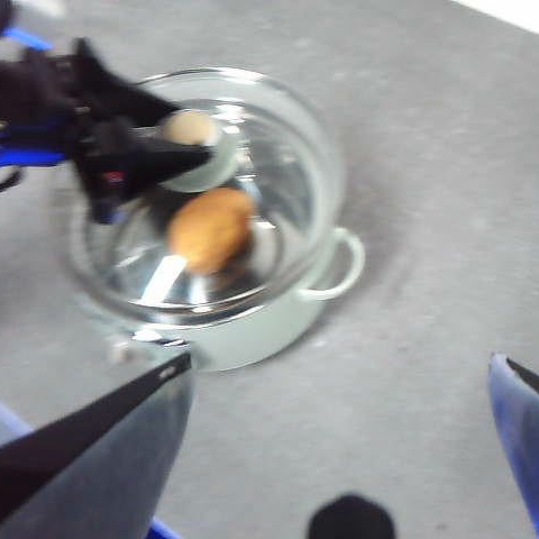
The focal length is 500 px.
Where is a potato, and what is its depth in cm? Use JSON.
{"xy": [208, 229], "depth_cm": 46.8}
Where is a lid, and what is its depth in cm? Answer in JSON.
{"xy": [279, 156], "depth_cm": 49.2}
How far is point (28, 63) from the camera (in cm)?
34.4
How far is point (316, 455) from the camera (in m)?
0.48
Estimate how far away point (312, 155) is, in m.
0.47
